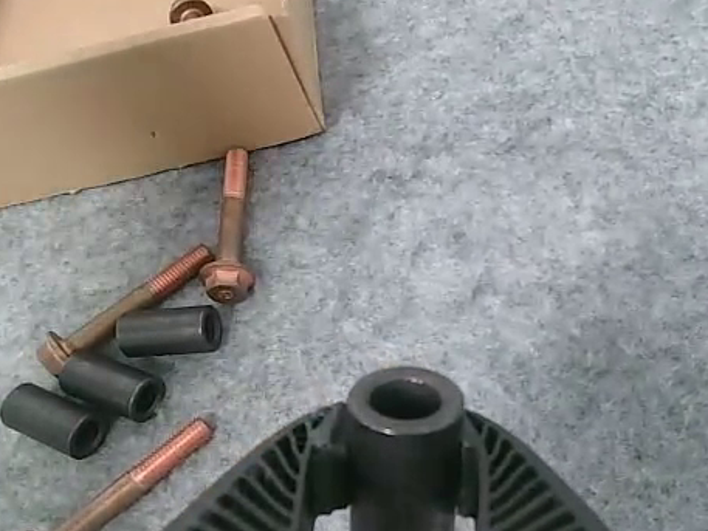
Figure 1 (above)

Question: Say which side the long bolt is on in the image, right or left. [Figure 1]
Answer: left

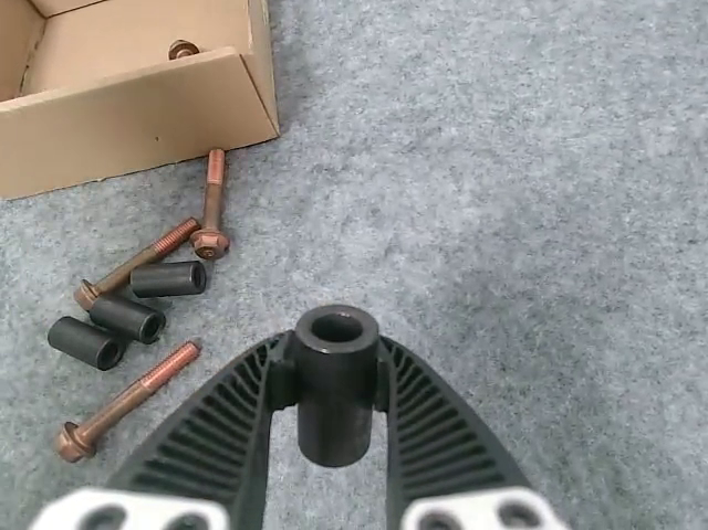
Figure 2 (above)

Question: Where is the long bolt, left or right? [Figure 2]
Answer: left

